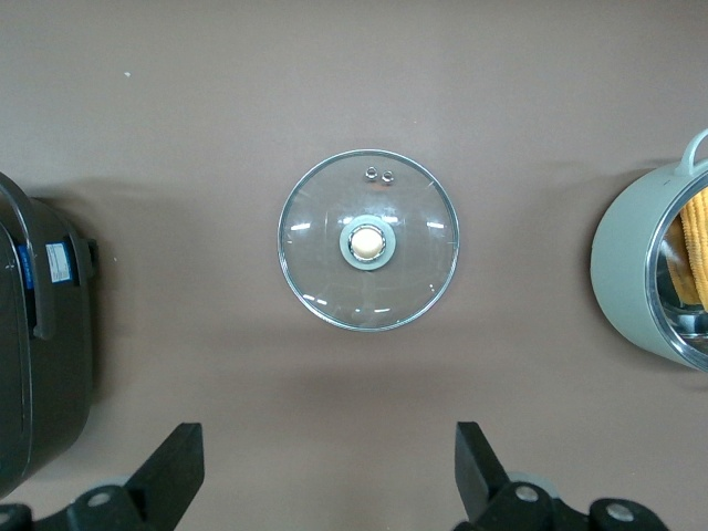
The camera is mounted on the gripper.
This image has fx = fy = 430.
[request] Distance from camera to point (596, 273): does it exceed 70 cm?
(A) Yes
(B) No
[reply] (B)
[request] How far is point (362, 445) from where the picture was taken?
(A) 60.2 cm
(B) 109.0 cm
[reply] (A)
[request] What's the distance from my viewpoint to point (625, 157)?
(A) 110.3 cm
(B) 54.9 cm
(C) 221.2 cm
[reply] (B)
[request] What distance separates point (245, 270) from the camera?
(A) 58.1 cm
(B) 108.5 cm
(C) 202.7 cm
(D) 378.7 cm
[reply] (A)
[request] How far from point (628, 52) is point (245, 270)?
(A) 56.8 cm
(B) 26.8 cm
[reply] (A)
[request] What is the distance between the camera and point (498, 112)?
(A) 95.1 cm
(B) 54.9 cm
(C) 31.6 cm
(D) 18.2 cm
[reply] (B)
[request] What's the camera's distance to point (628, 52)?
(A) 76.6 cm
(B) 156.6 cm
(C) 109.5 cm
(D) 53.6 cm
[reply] (D)
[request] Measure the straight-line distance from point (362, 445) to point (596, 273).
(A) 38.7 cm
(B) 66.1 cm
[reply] (A)
